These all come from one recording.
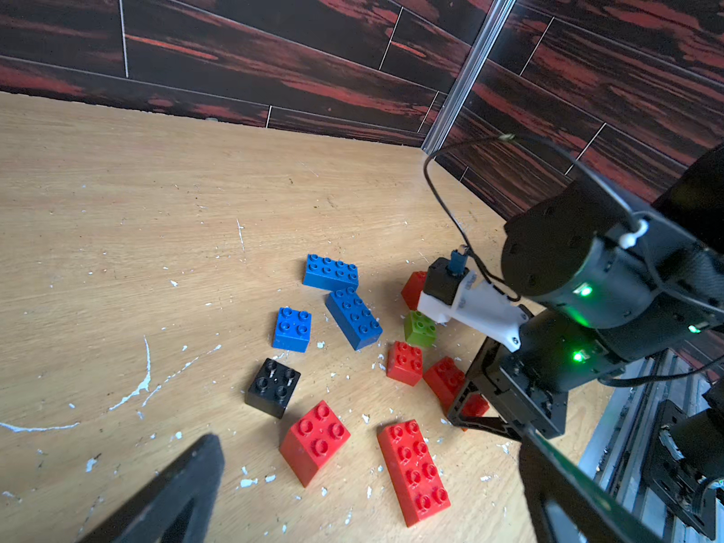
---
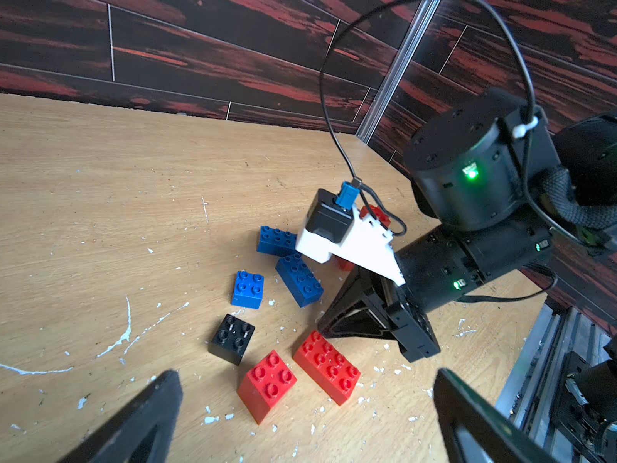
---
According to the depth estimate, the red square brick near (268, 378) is 8.3 inches from the camera.
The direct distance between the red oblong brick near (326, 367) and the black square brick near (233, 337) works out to 3.7 inches.
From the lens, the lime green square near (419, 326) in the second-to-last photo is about 13.4 inches away.
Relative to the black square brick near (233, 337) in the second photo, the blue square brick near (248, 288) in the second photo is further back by 1.8 inches.
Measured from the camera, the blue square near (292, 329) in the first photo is 11.0 inches away.
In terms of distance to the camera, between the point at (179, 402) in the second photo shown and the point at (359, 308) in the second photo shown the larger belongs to the point at (359, 308) in the second photo shown.
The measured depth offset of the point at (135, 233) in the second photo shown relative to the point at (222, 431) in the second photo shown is 3.8 inches.
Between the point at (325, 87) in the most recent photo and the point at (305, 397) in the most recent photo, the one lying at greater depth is the point at (325, 87) in the most recent photo.
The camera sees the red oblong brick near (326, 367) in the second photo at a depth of 10.1 inches.
